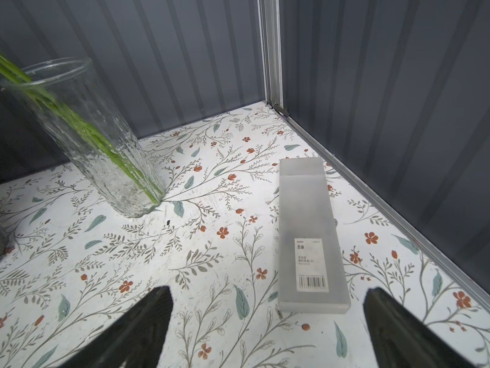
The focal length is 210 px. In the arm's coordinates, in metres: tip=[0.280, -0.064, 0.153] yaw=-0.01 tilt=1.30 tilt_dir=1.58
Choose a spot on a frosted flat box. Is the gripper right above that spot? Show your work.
Frosted flat box: at (309, 222)
Going straight down, the gripper lands at: (283, 361)
Gap right in the picture ≈ 0.040 m
Gap up in the picture ≈ 0.122 m
Picture right, in the arm's axes = (cos(yaw), sin(yaw)) = (cos(-0.01), sin(-0.01)) = (1.000, -0.010)
Picture up, in the arm's axes = (-sin(yaw), cos(yaw)) = (0.010, 1.000)
Move = gap right · picture right + gap up · picture up = 0.040 · (1.000, -0.010) + 0.122 · (0.010, 1.000) = (0.041, 0.122) m
Target = tip + move = (0.280, -0.064) + (0.041, 0.122) = (0.321, 0.058) m
Length of the move = √(0.041² + 0.122²) = 0.129 m
Lined up (within 0.02 m)? 0.129 ≥ 0.02, so no
